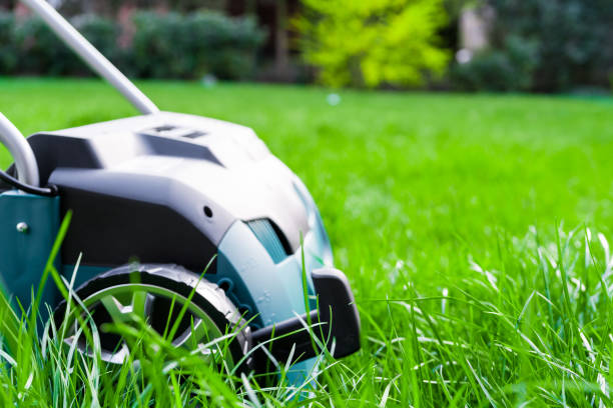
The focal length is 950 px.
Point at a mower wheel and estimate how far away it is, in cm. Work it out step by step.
Location: (158, 314)
Edge pixels: (62, 302), (248, 328)
Apparent size = √((248 − 62)² + (328 − 302)²) = 188 px
Real size ≈ 19.4 cm
Distance from the camera = focal length × real size ÷ apparent size = 950 × 19.4 ÷ 188 = 98.0 cm
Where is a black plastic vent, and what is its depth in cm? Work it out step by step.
Location: (270, 238)
Edge pixels: (255, 220), (284, 258)
Apparent size = √((284 − 255)² + (258 − 220)²) = 48 px
Real size ≈ 5.5 cm
Distance from the camera = focal length × real size ÷ apparent size = 950 × 5.5 ÷ 48 = 108.9 cm
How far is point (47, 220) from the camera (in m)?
1.037
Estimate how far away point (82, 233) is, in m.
1.048
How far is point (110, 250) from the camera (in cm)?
104.6
